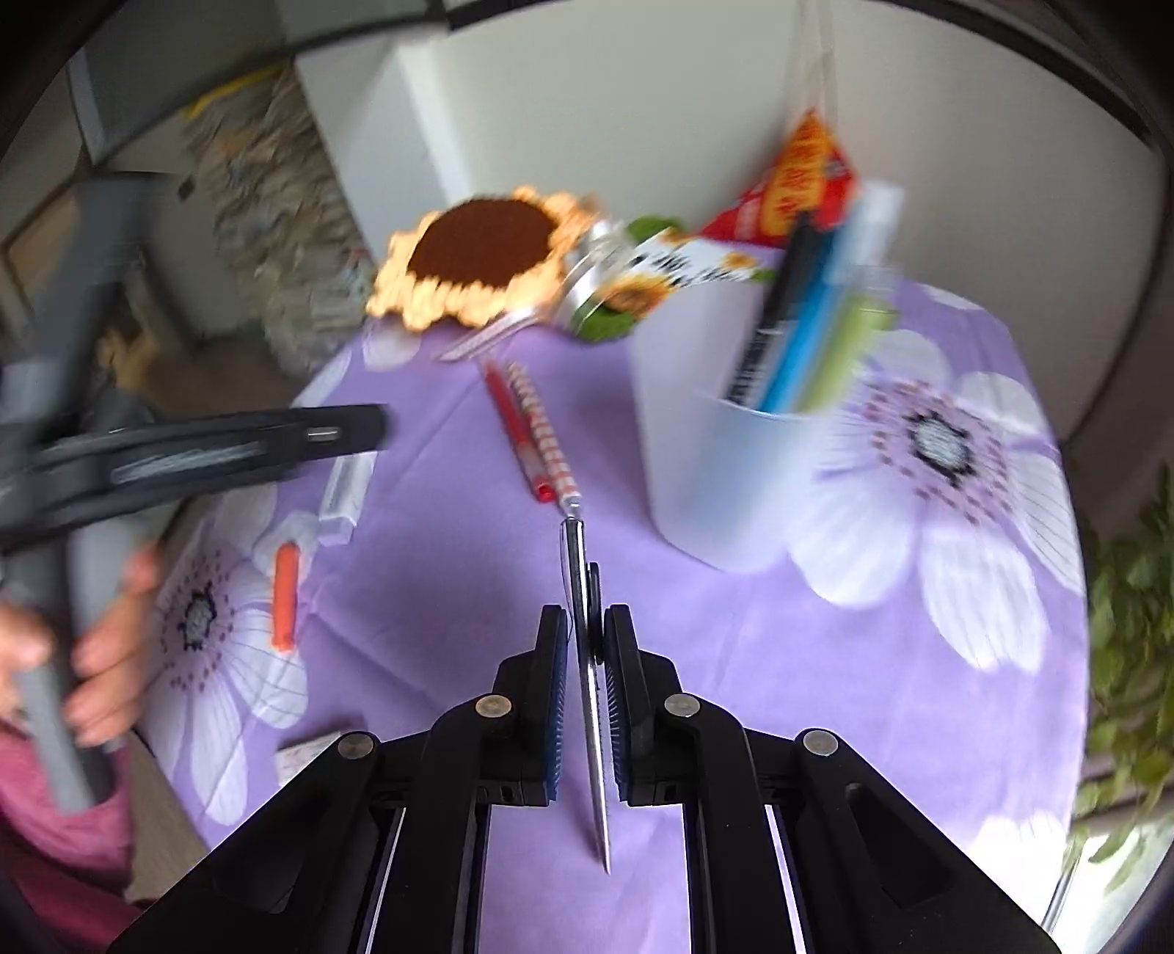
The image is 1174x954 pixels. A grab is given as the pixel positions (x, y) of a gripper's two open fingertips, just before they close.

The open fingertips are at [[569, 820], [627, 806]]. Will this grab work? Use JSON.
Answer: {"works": true}

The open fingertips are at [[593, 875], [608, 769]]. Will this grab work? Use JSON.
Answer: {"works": false, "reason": "slips"}

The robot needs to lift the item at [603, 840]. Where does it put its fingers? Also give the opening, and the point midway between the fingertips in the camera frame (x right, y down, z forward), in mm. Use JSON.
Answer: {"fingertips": [[544, 814], [665, 830]], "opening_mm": 44, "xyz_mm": [7, 114, 131]}

